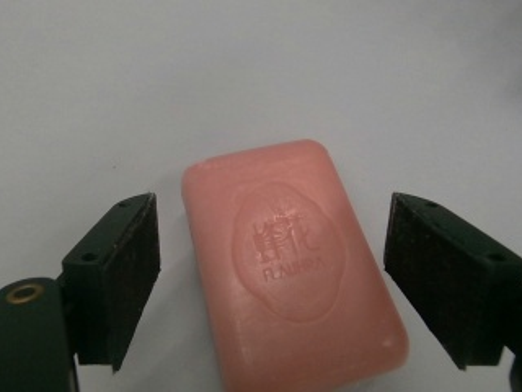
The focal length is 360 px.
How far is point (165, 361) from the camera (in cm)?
11.7
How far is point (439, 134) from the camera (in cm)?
15.9
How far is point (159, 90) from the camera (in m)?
0.168
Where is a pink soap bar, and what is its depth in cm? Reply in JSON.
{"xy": [307, 327], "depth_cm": 9.6}
